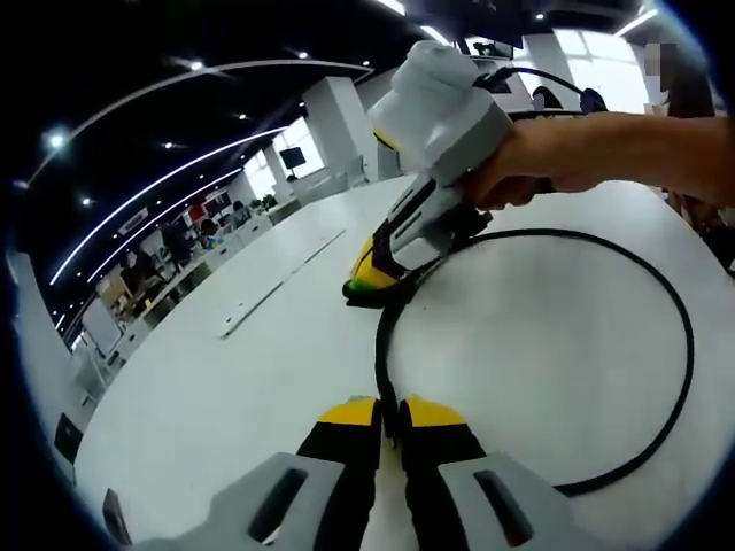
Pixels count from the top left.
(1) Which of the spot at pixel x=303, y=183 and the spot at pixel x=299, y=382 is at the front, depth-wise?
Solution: The spot at pixel x=299, y=382.
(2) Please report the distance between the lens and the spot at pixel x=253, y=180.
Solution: Approximately 216.8 inches.
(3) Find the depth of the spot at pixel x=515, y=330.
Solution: Approximately 5.4 inches.
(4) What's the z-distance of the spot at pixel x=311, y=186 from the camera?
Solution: Approximately 87.4 inches.
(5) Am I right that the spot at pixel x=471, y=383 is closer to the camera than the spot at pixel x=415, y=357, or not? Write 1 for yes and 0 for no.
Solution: 1
